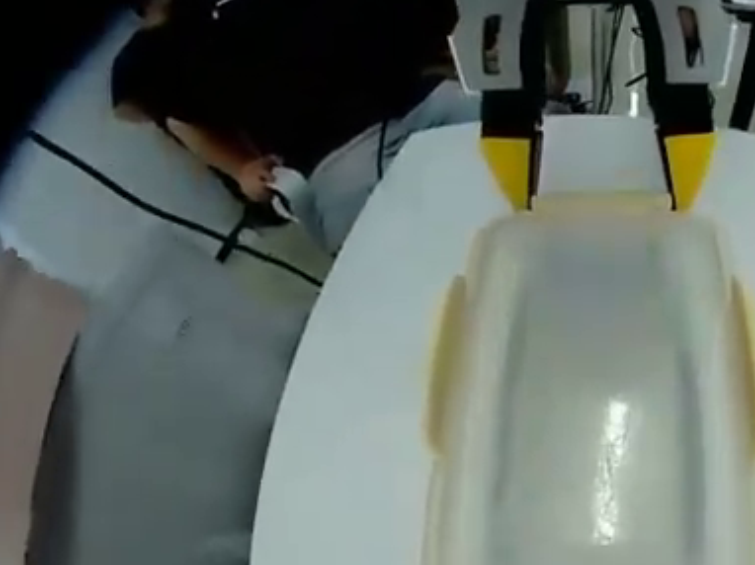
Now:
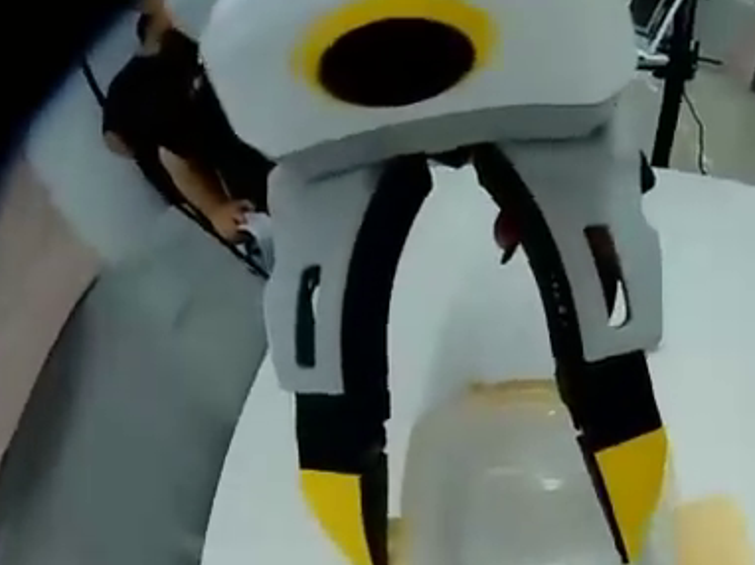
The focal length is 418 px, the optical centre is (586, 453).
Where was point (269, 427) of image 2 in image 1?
[298, 482]
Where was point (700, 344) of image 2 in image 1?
out of view
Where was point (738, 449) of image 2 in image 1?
out of view
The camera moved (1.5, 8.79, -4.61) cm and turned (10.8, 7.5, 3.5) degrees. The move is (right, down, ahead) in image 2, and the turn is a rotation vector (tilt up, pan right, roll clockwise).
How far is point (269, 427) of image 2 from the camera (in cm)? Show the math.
Same point in image 1: (298, 482)
Lens distortion: too large to triangulate
Depth by eye ≈ 23.4 cm
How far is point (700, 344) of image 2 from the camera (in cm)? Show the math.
Same point in image 1: out of view, so can't triangulate
Depth by eye ≈ 29.7 cm
